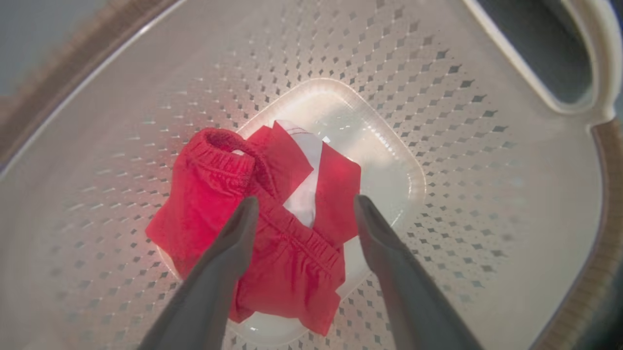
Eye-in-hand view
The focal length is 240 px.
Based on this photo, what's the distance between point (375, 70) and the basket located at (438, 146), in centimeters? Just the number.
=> 7.7
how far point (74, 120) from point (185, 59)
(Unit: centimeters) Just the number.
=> 7.1
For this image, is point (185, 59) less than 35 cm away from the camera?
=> yes
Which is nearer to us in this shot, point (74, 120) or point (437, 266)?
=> point (74, 120)
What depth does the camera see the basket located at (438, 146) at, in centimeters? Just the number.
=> 18.7
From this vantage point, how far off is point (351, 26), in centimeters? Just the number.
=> 15.6
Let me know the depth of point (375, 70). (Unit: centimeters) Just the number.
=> 17.7
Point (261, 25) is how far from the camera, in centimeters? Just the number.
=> 16.1
